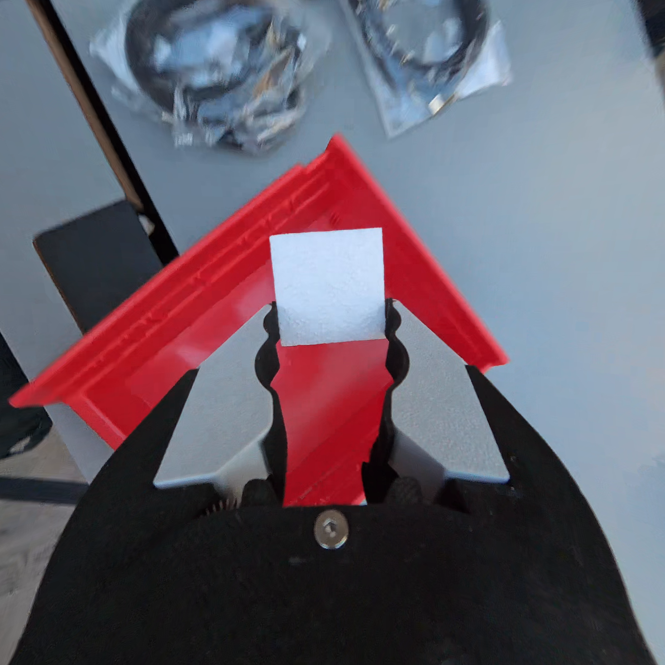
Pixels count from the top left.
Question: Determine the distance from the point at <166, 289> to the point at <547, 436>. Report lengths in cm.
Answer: 43.3

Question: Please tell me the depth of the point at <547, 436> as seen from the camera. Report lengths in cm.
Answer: 34.6

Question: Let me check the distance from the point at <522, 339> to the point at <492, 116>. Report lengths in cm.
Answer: 25.2

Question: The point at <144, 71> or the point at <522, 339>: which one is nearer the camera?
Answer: point at <144, 71>

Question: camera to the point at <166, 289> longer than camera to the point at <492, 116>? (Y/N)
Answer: N.

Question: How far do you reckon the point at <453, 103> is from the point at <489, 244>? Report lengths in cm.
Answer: 15.6

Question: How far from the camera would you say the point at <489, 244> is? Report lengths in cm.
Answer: 32.3

